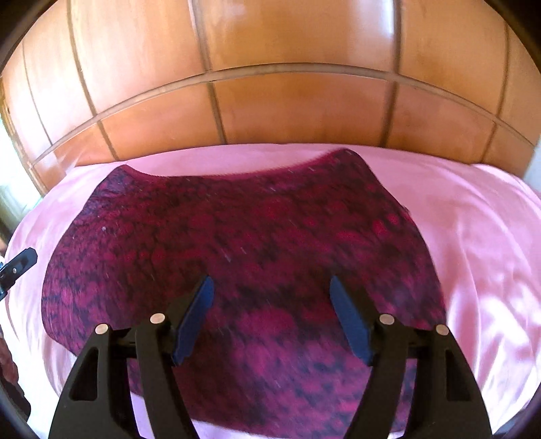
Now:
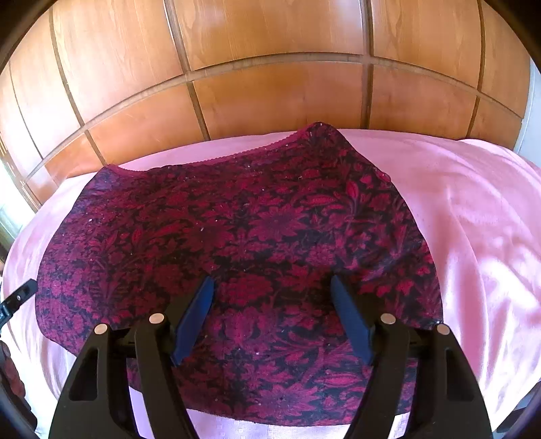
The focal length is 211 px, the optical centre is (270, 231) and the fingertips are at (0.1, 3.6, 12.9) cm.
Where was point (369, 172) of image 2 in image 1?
[396, 214]
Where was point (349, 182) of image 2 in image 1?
[375, 220]
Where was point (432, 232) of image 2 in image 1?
[441, 266]
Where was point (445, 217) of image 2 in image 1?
[454, 253]
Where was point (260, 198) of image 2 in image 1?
[284, 227]
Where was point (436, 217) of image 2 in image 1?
[446, 251]
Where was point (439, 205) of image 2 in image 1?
[450, 238]
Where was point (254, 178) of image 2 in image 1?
[278, 204]
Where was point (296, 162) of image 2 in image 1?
[322, 191]
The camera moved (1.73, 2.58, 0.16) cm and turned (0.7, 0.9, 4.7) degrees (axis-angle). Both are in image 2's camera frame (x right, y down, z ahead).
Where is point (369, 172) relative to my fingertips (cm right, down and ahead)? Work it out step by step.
Same point in image 1: (396, 214)
Lens distortion: too large to triangulate
Depth by eye: about 13.6 cm
Right of the camera: about 7.1 cm
Down from the camera: about -4.3 cm
From the fingertips = (right, down, depth) - fingertips = (7.1, -4.3, 13.6) - (0.1, 3.6, 12.9) = (7.0, -7.9, 0.7) cm
Would closing now pinch that exact spot? no
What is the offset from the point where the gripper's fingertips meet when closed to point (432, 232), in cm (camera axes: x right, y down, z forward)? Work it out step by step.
Same point in image 1: (441, 266)
Lens distortion: too large to triangulate
Depth by eye: about 19.6 cm
Right of the camera: about 19.2 cm
Down from the camera: about 0.1 cm
From the fingertips = (right, down, depth) - fingertips = (19.2, 0.1, 19.6) - (0.1, 3.6, 12.9) = (19.1, -3.5, 6.7) cm
Would closing now pinch that exact spot? no
